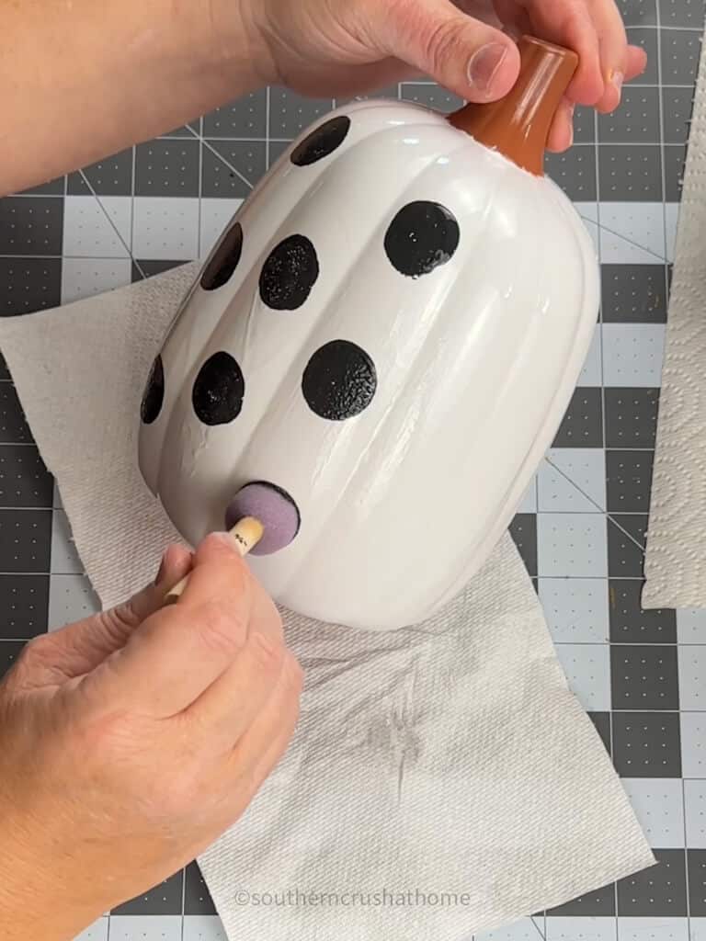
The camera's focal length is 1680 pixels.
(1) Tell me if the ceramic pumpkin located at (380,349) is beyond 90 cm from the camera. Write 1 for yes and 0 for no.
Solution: 0
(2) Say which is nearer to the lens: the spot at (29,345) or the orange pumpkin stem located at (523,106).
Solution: the orange pumpkin stem located at (523,106)
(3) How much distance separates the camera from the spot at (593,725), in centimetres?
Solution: about 66.1 cm
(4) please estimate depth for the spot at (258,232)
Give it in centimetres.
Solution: about 55.1 cm
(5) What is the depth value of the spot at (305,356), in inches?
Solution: about 21.2 in
